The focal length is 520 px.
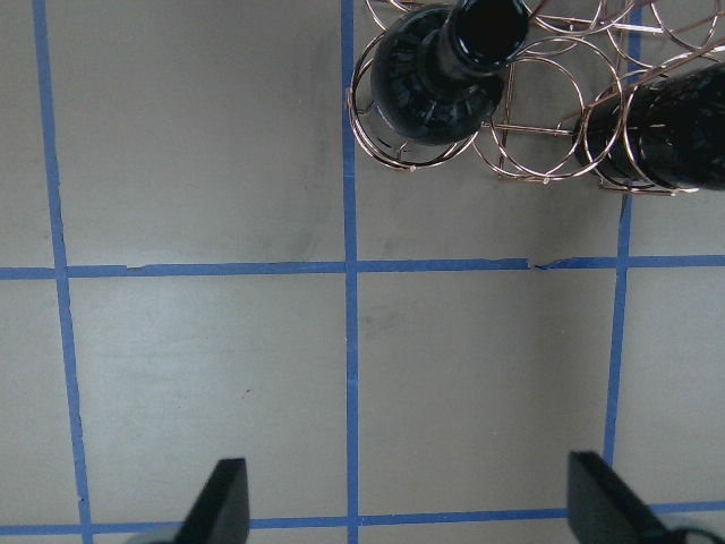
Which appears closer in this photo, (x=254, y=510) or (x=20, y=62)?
(x=20, y=62)

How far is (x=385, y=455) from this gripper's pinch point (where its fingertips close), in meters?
0.34

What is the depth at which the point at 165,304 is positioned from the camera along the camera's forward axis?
44.7cm

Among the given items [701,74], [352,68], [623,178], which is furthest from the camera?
[352,68]

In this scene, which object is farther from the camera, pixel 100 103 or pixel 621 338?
pixel 621 338

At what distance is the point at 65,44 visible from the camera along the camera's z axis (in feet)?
1.35

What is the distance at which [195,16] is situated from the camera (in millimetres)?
411

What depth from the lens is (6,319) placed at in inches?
17.45

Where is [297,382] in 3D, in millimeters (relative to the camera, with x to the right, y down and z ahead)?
(-63, 101, 462)

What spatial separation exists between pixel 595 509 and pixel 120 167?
421mm

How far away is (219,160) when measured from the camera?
0.43 metres

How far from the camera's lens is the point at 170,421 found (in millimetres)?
463

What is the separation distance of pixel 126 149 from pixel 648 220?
0.44 m

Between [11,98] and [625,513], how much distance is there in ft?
1.62

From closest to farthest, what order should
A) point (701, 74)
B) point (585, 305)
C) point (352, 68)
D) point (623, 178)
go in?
point (701, 74)
point (623, 178)
point (352, 68)
point (585, 305)

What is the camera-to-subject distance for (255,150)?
43.0 cm

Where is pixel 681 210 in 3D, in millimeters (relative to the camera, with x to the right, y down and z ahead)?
(270, -50, 452)

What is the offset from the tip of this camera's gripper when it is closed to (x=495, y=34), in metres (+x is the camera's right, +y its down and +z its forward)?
(0.034, -0.143, 0.026)

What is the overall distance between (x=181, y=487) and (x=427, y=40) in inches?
16.91

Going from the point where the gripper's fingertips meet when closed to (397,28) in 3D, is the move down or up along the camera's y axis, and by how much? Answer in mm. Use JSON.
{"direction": "up", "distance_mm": 185}

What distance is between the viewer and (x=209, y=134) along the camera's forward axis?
42.6cm

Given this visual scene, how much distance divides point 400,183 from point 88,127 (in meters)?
0.26

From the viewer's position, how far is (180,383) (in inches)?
18.05

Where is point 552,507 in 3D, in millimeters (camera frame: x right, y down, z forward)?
(172, 225, 491)

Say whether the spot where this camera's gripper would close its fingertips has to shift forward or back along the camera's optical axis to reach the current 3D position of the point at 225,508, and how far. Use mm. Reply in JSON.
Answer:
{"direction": "back", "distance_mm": 38}

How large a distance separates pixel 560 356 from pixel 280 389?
25.1cm
